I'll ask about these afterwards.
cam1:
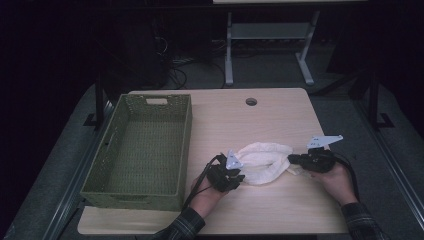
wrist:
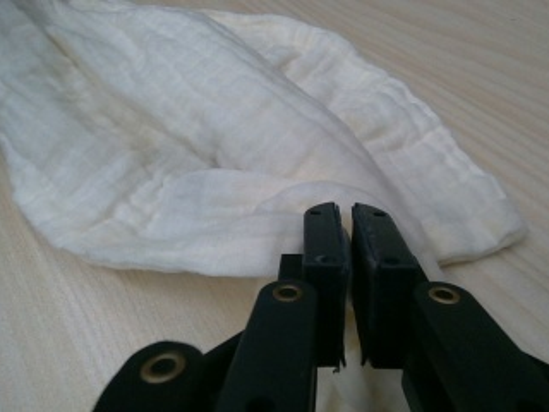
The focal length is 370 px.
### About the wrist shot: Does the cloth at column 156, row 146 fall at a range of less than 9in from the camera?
Yes.

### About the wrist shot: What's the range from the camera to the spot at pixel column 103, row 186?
Close to 5.9in.

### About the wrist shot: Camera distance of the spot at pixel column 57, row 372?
About 5.1in.

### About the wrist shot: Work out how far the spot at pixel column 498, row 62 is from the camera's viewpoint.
The camera is 6.9in from the spot at pixel column 498, row 62.

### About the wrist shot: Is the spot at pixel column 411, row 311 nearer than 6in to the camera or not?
Yes.

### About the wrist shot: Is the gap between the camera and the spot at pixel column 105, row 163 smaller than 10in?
Yes.

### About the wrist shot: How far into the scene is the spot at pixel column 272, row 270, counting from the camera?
Looks like 4.0in.

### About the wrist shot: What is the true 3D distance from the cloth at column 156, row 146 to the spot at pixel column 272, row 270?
Approximately 3.7in.

